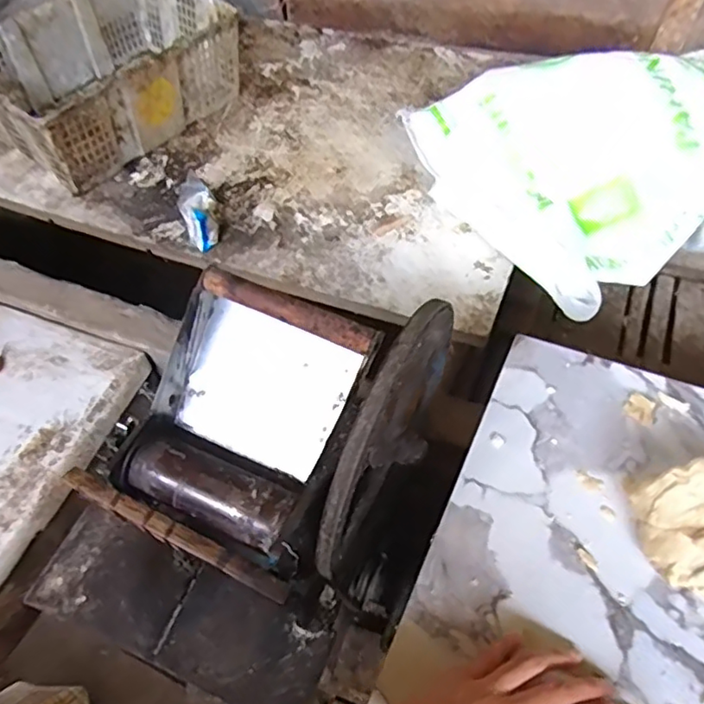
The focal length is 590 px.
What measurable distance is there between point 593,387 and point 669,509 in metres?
0.15

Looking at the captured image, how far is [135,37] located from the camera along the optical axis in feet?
4.39

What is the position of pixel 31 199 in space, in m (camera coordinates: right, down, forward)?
(-0.591, -0.280, 1.069)

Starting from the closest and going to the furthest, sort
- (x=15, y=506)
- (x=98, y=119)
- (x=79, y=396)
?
1. (x=15, y=506)
2. (x=79, y=396)
3. (x=98, y=119)

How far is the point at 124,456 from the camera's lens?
0.50 meters

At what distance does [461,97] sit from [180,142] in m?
0.55

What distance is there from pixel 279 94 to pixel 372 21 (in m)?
0.33

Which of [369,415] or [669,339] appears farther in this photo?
[669,339]

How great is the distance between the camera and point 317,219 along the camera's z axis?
1.03 m

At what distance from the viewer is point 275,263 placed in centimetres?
96.6

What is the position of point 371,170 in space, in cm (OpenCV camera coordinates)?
(3.2, -33.0, 110.8)

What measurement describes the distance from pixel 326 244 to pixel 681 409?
0.61 m

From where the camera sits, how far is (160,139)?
116.6cm

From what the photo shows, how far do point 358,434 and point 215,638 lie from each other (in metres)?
0.38

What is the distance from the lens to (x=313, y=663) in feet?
2.04

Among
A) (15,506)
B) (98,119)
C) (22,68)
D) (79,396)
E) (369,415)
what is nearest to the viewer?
(369,415)

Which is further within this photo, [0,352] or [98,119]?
[98,119]

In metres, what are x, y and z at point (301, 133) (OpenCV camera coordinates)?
(-0.104, -0.431, 1.197)

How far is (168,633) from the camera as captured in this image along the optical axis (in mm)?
633

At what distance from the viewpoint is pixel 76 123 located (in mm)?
999

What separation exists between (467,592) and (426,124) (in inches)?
30.92

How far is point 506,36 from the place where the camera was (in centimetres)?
136.8
